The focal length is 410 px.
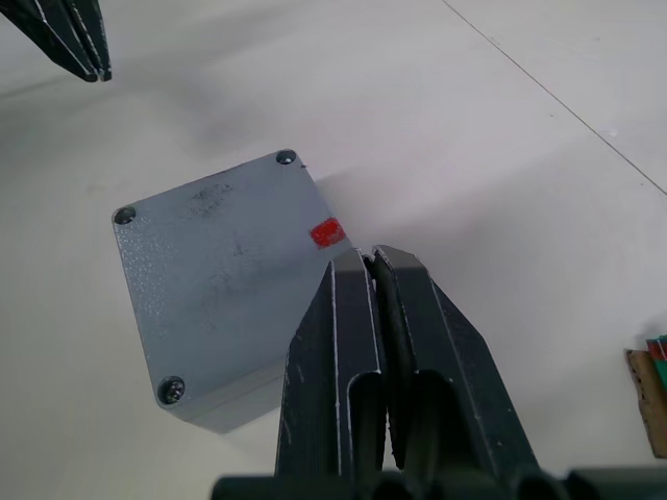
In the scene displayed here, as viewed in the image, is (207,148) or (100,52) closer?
(100,52)

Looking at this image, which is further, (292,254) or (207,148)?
(207,148)

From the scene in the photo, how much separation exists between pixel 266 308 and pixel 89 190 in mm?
158

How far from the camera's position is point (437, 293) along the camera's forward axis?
72 millimetres

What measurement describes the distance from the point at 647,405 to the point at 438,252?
0.333ft

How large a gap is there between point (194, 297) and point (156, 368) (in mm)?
24

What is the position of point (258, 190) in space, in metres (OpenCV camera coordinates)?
(-0.028, -0.022, 0.156)

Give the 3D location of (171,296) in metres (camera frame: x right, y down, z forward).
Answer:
(-0.053, 0.016, 0.133)

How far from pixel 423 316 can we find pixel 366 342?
0.036ft

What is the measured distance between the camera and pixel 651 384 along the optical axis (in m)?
0.159

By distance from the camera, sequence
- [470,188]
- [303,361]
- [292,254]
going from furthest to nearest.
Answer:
[470,188] > [292,254] > [303,361]

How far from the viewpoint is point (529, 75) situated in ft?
0.897

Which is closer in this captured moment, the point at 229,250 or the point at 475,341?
the point at 475,341

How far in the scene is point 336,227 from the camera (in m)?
0.146

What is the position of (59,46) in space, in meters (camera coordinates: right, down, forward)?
(-0.092, -0.068, 0.136)

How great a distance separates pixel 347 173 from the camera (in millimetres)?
228

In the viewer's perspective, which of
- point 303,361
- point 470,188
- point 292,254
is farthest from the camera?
point 470,188

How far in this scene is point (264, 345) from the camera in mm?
123

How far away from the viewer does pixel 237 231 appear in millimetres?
146

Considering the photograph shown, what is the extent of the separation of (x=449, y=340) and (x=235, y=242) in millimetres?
97

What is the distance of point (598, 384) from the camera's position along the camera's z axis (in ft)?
0.536

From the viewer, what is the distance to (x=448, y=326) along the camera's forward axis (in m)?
0.067
